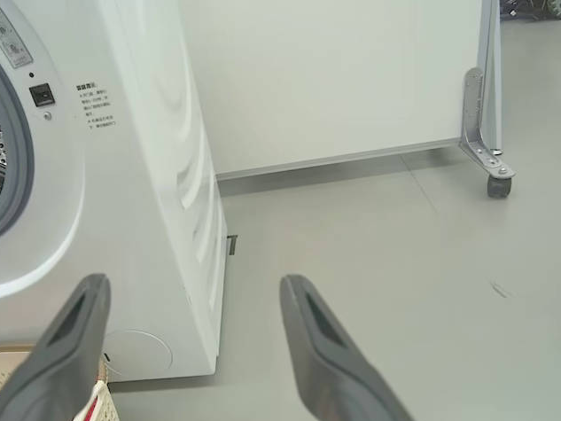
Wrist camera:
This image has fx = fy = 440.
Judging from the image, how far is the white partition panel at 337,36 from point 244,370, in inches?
26.9 in
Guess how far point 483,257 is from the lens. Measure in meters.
0.852 m
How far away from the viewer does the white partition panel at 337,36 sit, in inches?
38.5 in
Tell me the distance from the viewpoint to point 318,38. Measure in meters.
0.977 m
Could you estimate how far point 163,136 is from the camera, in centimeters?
55.2 cm
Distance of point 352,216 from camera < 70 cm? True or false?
False
